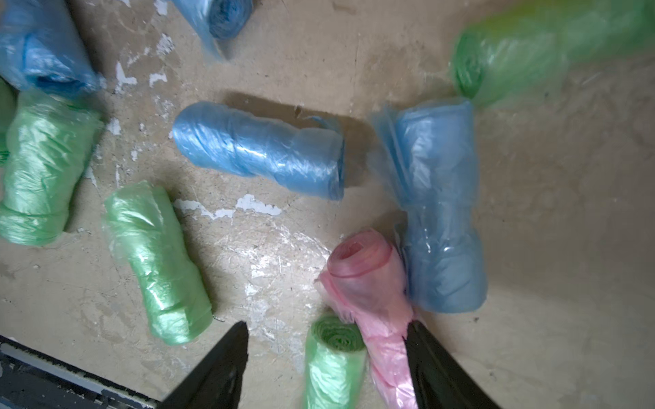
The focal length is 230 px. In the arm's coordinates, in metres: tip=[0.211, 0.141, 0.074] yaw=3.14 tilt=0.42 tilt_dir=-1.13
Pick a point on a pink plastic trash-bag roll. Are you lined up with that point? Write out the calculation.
Pink plastic trash-bag roll: at (362, 280)
Spot straight below the gripper: (338, 296)
Gap right in the image ≈ 0.013 m
Gap up in the image ≈ 0.012 m
Image right, in the arm's axes = (cos(yaw), sin(yaw)) = (cos(3.14), sin(3.14)) = (-1.000, 0.002)
Image up, in the arm's axes = (-sin(yaw), cos(yaw)) = (-0.002, -1.000)
Move = gap right × image right + gap up × image up = 0.013 × (-1.000, 0.002) + 0.012 × (-0.002, -1.000) = (-0.013, -0.012) m
Target = tip + move = (0.211, 0.141) + (-0.013, -0.012) = (0.198, 0.129) m
Distance to move = √((-0.013)² + (-0.012)²) = 0.018 m
Lined up (within 0.02 m)? 0.018 < 0.02, so yes
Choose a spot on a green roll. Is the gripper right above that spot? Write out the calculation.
Green roll: at (142, 227)
Spot straight below the gripper: (338, 296)
Gap right in the image ≈ -0.132 m
Gap up in the image ≈ 0.030 m
Image right, in the arm's axes = (cos(yaw), sin(yaw)) = (cos(3.14), sin(3.14)) = (-1.000, 0.002)
Image up, in the arm's axes = (-sin(yaw), cos(yaw)) = (-0.002, -1.000)
Move = gap right × image right + gap up × image up = -0.132 × (-1.000, 0.002) + 0.030 × (-0.002, -1.000) = (0.132, -0.030) m
Target = tip + move = (0.211, 0.141) + (0.132, -0.030) = (0.343, 0.111) m
Distance to move = √(0.132² + (-0.030)²) = 0.135 m
Lined up (within 0.02 m)? 0.135 ≥ 0.02, so no
